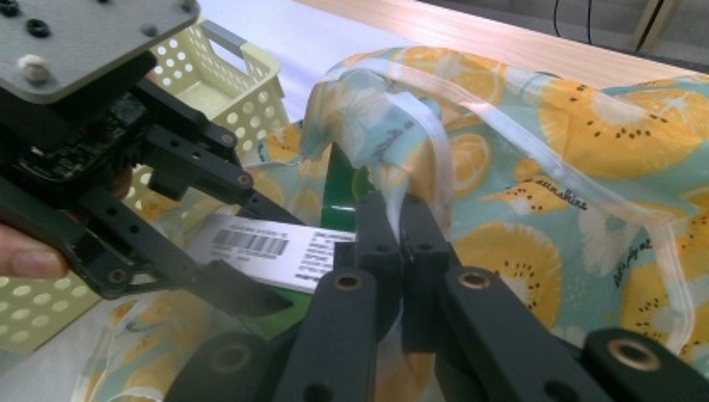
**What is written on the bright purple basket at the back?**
The basket is pale yellow, not purple, and no writing can be seen on it.

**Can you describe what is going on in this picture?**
Two black grippers are working over a table, with the one at the left close to a green item that has a white barcode label. The central gripper is at the edge of a fruit-patterned fabric bag or cloth. A pale yellow basket with holes stands behind them, and part of a hand shows at the left edge.

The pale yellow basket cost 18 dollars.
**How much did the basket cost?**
18 dollars

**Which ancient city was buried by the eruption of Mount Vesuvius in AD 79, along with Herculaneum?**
Pompeii

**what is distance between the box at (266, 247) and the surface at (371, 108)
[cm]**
7.4 centimetres

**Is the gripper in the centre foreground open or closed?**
Closed, or nearly so

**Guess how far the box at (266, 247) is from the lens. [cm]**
16.0 centimetres

